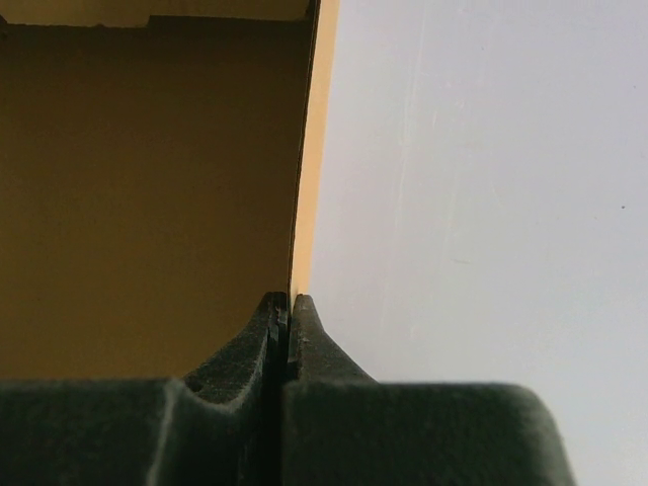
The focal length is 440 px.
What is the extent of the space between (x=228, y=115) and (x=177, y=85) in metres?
0.03

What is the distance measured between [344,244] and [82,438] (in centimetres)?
57.8

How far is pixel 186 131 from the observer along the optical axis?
186 mm

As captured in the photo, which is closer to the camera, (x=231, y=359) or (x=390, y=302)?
(x=231, y=359)

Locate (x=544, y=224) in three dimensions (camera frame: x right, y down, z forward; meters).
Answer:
(0.274, -0.023, 0.556)

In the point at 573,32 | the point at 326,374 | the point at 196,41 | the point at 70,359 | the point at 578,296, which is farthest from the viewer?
the point at 578,296

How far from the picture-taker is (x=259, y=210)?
0.19 metres

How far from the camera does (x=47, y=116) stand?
192 millimetres

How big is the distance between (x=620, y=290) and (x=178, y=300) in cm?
56.4

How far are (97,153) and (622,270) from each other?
0.60m

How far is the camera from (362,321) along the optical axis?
626 millimetres

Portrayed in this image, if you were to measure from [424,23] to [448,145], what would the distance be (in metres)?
0.15

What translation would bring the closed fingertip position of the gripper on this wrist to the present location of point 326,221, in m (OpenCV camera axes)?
(0.014, -0.049, 0.455)

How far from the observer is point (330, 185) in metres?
0.59

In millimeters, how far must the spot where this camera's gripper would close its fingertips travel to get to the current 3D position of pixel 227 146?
77

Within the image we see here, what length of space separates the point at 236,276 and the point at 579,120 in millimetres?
500

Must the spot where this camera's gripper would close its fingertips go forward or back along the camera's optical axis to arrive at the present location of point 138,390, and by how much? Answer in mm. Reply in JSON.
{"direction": "back", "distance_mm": 116}

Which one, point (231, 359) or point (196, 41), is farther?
point (196, 41)

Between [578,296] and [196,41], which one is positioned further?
[578,296]

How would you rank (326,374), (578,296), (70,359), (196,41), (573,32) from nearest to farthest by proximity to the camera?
(326,374), (196,41), (70,359), (573,32), (578,296)

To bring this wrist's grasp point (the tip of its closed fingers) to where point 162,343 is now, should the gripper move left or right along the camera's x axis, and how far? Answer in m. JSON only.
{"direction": "left", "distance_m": 0.064}

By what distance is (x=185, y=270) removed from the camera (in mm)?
196

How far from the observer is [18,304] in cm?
20.4

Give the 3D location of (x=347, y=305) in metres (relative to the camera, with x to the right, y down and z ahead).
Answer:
(0.033, 0.088, 0.625)

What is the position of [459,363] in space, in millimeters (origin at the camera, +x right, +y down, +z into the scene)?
(187, 168, 615)

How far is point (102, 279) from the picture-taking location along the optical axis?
198 mm

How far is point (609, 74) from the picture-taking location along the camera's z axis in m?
0.51
